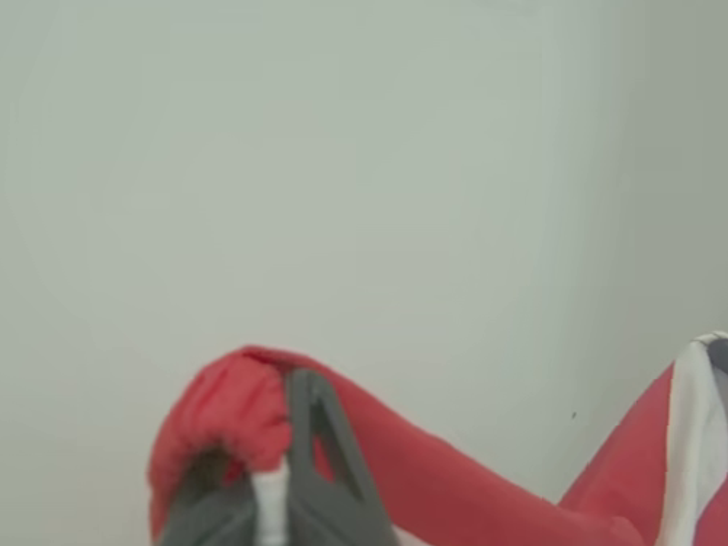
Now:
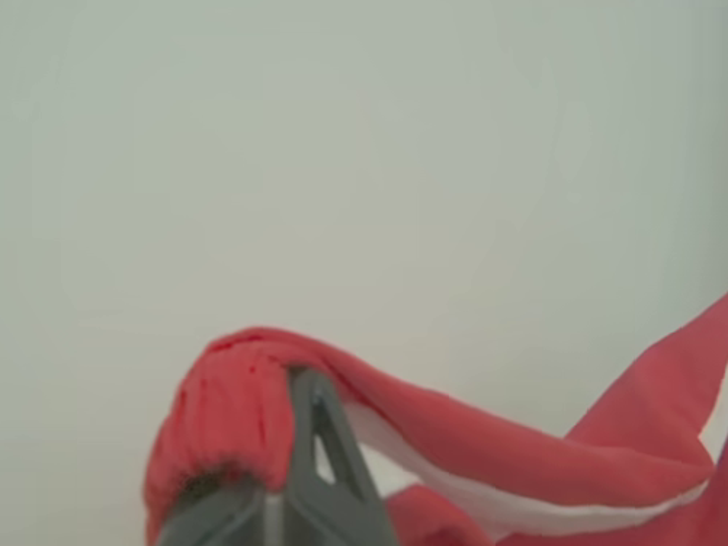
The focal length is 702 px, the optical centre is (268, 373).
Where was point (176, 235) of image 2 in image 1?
[42, 231]
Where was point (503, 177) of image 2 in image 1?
[374, 190]
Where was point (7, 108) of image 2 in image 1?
out of view
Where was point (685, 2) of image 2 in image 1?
[562, 34]
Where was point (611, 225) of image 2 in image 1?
[484, 238]
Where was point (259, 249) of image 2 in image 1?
[126, 246]
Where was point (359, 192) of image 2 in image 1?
[228, 198]
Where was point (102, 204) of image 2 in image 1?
out of view
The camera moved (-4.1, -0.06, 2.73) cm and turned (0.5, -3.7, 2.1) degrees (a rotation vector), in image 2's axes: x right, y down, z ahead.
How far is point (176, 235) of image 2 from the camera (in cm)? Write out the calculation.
In image 1: (42, 231)
Lens distortion: small
Without the rotation = (42, 231) rotated by (-0.5, 3.7, -2.1) degrees = (87, 247)
Shift in x = 87 − 176 = -89 px
Pixels from centre = 87 − 268 = -181 px
Depth = (focal length × move right − pixels from centre × move ahead) / shift = (702 × (-4.1) − (-181) × 2.73) / (-89) = (-2878.2 − (-494.13)) / (-89) = -2384.07 / (-89) = 26.8 cm
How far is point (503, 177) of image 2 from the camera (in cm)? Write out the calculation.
In image 1: (374, 190)
Lens distortion: small
Without the rotation = (374, 190) rotated by (-0.5, 3.7, -2.1) degrees = (414, 190)
Shift in x = 414 − 503 = -89 px
Pixels from centre = 414 − 268 = 146 px
Depth = (focal length × move right − pixels from centre × move ahead) / shift = (702 × (-4.1) − 146 × 2.73) / (-89) = (-2878.2 − 398.58) / (-89) = -3276.78 / (-89) = 36.8 cm
